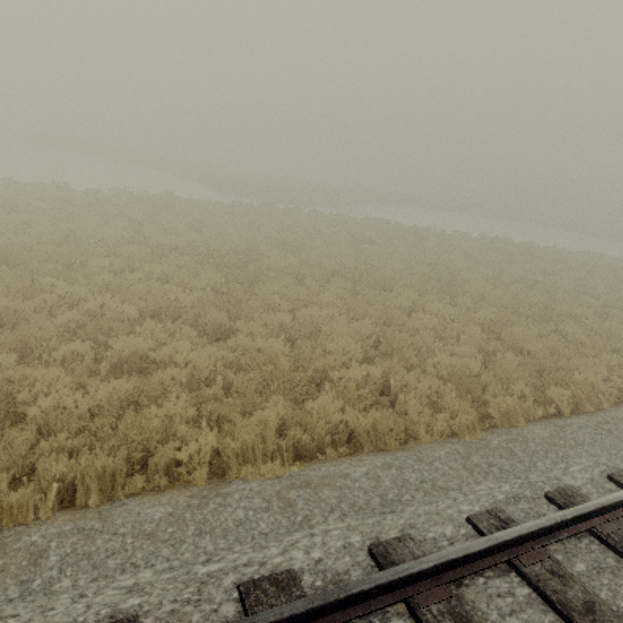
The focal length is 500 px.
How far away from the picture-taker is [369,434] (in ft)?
22.6

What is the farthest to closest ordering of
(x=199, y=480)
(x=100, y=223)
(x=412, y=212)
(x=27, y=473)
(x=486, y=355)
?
(x=412, y=212), (x=100, y=223), (x=486, y=355), (x=27, y=473), (x=199, y=480)

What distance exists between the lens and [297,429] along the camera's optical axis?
6.88 metres

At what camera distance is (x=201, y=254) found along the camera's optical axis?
15781 millimetres

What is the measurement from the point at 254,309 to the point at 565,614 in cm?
785

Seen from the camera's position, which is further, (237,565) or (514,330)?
(514,330)

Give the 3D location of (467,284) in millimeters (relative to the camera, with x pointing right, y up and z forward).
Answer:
(4966, 864, 15475)

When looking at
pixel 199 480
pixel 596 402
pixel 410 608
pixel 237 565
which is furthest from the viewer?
pixel 596 402

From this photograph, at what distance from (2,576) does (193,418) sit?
318cm

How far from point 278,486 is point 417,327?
6917mm

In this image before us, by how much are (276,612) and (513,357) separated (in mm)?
7805

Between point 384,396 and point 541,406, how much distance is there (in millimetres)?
2506

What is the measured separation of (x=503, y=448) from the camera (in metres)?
6.51

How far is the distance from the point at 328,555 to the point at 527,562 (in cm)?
168

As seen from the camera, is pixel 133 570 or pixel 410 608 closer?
pixel 410 608

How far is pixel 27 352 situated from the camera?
8.14m

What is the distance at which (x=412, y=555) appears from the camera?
4391 mm

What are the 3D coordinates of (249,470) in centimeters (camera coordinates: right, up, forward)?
(-58, -159, 561)

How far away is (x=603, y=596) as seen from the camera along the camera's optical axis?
4.21 meters

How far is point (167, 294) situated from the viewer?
35.6 feet

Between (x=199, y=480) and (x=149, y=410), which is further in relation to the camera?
(x=149, y=410)

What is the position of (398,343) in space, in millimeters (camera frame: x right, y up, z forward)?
(1702, -569, 9715)
